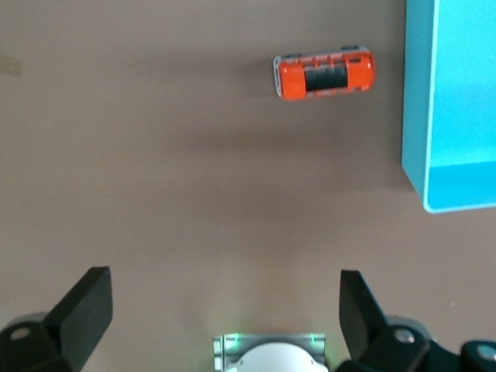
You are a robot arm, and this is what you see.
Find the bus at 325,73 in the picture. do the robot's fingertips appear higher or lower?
lower
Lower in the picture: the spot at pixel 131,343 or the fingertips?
the spot at pixel 131,343
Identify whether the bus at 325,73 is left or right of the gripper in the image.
right
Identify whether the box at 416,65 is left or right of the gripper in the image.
right
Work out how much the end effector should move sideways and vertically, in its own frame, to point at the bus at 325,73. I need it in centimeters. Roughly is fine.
10 cm right, 10 cm up
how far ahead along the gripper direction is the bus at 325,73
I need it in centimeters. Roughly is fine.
30 cm
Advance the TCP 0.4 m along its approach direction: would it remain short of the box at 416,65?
no
